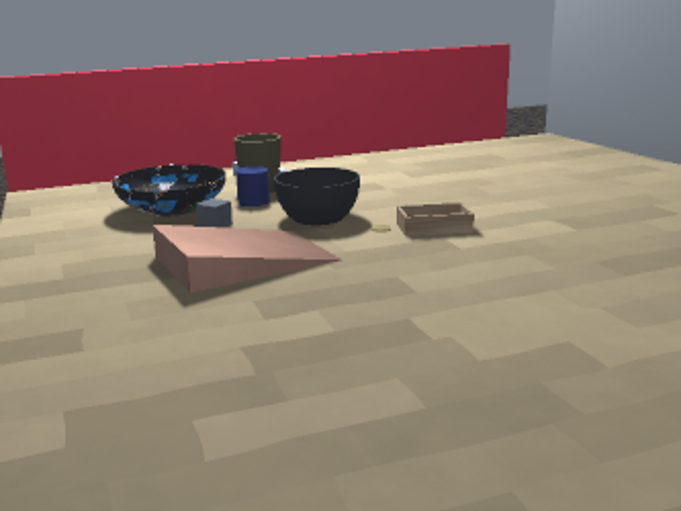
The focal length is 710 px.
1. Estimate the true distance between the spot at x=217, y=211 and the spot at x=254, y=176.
11 cm.
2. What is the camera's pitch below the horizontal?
20 degrees.
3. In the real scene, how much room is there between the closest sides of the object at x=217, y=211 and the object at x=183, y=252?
5 cm.
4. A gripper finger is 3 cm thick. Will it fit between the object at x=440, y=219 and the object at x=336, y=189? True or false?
True.
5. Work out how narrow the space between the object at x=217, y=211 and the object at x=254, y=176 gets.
7 cm.
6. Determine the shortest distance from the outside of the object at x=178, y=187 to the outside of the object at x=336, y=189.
8 cm.
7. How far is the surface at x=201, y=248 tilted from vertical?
77 degrees.
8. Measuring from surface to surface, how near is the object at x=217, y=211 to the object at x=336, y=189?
6 cm.
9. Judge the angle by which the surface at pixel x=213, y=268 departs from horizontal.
89 degrees.
